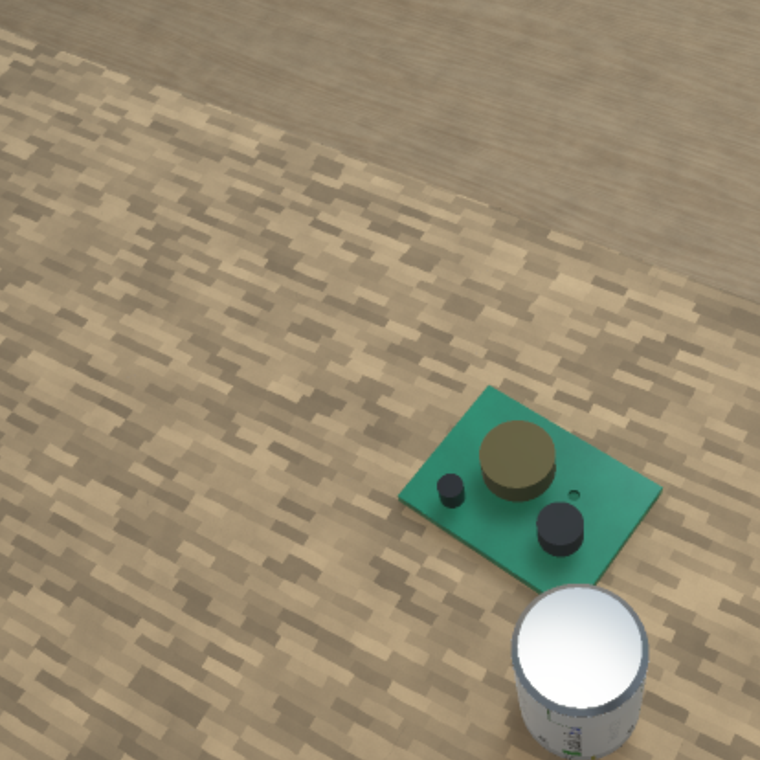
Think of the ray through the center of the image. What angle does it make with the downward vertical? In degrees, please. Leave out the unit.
32
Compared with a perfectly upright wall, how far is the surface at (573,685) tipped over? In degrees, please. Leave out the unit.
90
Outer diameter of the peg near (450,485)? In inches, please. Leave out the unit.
0.7
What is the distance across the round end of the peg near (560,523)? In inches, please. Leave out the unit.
1.2
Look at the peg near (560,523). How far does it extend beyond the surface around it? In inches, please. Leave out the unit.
0.8
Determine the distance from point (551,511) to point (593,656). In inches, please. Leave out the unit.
5.8
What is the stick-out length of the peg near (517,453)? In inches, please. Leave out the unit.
0.9
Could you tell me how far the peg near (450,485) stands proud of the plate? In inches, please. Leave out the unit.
0.7
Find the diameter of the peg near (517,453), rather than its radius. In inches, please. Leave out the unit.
2.0
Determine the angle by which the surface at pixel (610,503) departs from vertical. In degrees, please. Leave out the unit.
90
